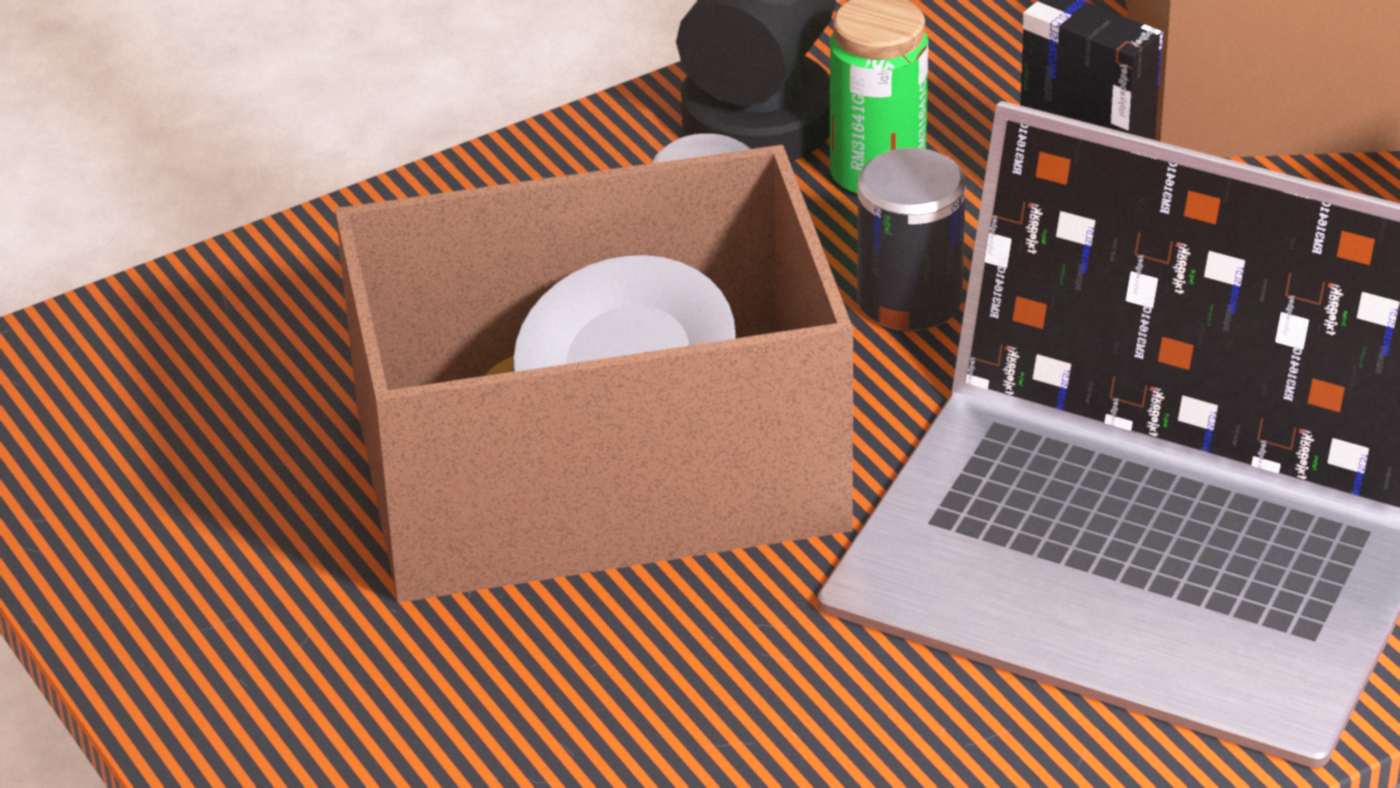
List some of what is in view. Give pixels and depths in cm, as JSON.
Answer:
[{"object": "jar", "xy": [876, 84], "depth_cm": 258.7}, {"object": "can", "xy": [910, 239], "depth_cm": 248.3}]

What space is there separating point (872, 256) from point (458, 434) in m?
0.383

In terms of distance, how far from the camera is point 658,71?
278.8 centimetres

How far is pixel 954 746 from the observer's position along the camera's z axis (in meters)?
2.232

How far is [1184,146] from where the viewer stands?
2679mm

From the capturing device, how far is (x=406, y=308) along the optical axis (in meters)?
2.437

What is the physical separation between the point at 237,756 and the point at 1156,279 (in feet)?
2.192

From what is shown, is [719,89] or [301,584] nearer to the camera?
[301,584]

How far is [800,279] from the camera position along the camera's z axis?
7.837 feet

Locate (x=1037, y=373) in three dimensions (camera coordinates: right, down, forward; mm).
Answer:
(226, -14, 2438)

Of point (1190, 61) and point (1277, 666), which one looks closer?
point (1277, 666)

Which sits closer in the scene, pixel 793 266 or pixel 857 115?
pixel 793 266

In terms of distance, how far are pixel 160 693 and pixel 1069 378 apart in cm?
63.4

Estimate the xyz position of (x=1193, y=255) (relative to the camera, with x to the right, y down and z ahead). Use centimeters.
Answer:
(32.0, -9.0, 236.2)

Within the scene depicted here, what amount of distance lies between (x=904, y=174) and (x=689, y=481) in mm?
305

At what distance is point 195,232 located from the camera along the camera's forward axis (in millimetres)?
3667

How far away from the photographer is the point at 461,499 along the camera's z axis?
2297mm

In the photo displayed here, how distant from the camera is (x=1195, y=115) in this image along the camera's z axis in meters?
2.662
